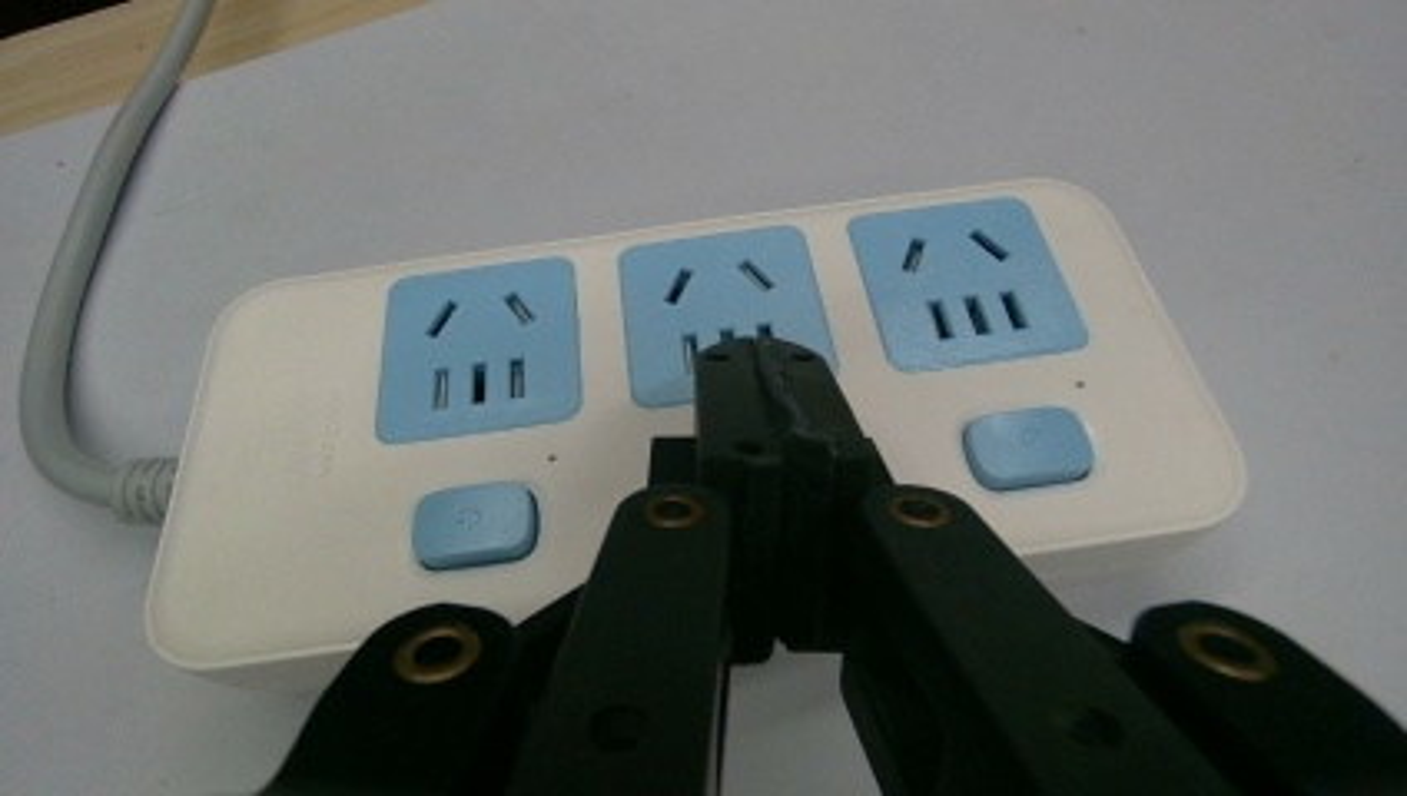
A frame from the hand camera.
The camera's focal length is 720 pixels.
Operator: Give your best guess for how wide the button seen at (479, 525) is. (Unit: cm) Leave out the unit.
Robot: 1.1
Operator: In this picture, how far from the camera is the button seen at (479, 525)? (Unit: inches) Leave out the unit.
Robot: 4.2
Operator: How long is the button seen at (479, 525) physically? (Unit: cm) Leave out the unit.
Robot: 1.8
